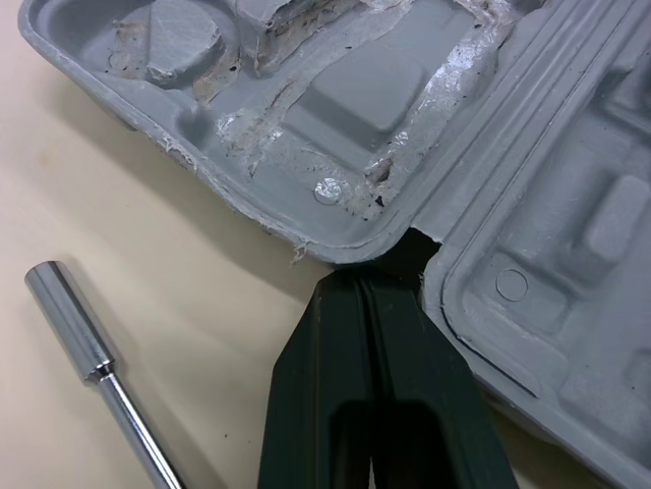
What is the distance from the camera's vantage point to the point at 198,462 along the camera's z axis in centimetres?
9.4

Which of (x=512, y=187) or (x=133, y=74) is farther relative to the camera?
(x=133, y=74)

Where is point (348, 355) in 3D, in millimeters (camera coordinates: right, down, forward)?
(4, 17, 63)

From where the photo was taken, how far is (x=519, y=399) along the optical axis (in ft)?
0.248

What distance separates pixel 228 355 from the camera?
0.337 feet

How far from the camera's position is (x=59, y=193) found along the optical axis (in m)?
0.123

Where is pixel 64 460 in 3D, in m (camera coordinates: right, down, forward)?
(-0.061, 0.051, 0.095)

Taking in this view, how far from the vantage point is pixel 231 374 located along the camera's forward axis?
101 millimetres

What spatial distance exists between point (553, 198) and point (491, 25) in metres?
0.059

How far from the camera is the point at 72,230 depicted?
0.386 ft

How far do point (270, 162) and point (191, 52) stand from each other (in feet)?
0.134

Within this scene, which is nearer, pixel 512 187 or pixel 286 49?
pixel 512 187

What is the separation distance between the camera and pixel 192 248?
0.113 metres

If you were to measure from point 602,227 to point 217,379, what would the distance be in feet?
0.348

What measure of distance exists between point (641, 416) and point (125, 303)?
0.131 metres

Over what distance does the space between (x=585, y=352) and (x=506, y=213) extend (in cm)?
4.2

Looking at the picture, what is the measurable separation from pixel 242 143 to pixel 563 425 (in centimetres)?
10.0

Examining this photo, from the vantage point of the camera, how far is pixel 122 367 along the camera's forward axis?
10.2 centimetres

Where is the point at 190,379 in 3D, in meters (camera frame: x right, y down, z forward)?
(-0.033, 0.033, 0.101)

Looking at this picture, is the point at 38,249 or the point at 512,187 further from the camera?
the point at 38,249

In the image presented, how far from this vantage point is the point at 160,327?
0.106 metres
